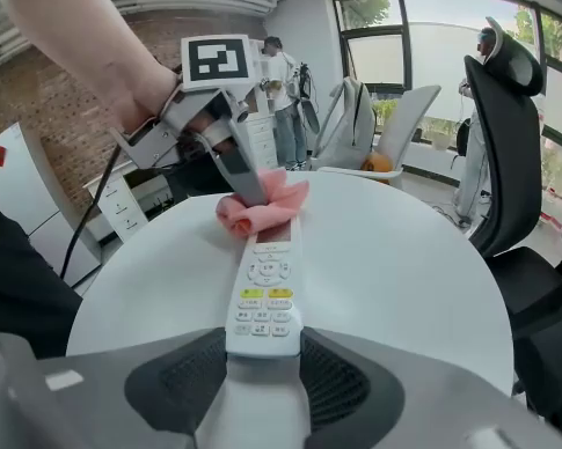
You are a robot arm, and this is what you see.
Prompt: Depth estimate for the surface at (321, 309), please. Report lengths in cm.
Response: 12.2

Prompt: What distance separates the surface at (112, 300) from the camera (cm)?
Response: 14.3

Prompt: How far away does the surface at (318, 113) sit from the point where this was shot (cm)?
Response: 273.7

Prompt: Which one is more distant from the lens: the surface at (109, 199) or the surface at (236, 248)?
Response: surface at (109, 199)

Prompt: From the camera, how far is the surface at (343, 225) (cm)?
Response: 20.4

